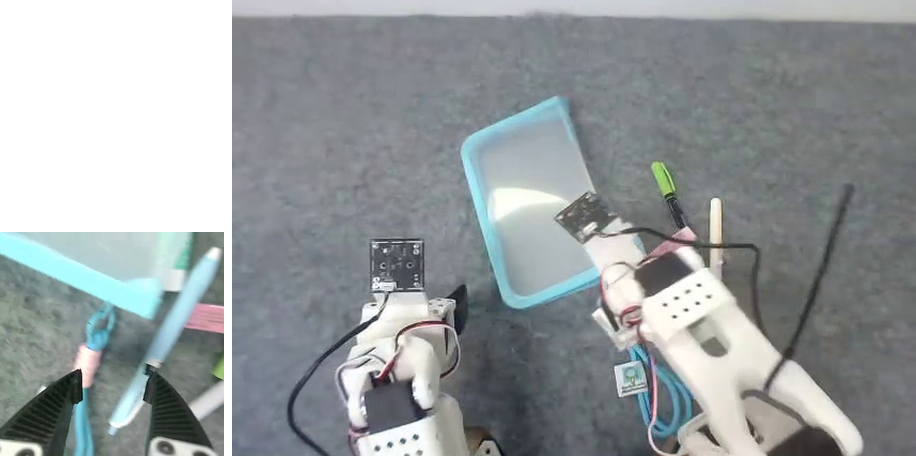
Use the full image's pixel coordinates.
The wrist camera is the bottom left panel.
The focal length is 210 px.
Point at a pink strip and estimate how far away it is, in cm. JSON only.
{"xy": [217, 318], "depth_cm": 12.9}
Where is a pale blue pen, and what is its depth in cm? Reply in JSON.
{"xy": [179, 311], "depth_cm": 12.5}
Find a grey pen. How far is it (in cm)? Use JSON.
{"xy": [221, 391], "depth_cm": 15.3}
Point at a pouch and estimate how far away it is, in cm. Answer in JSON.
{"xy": [87, 248], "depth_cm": 13.0}
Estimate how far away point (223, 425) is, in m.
0.172
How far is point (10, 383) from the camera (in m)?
0.158
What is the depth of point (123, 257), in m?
0.132
